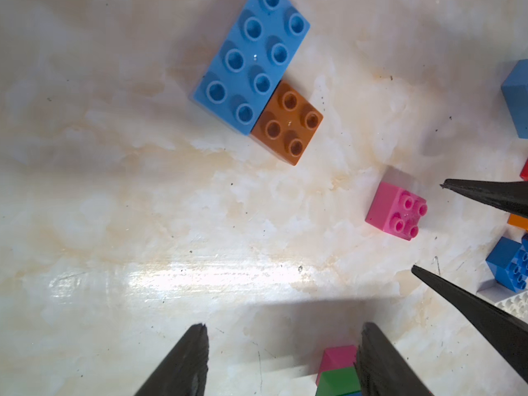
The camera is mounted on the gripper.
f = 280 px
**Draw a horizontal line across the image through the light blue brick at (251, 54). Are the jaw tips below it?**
yes

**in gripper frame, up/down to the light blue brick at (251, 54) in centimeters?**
8.1 centimetres up

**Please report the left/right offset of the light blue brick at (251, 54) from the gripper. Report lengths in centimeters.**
1.3 centimetres to the left

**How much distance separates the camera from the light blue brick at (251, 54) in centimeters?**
about 13.1 centimetres

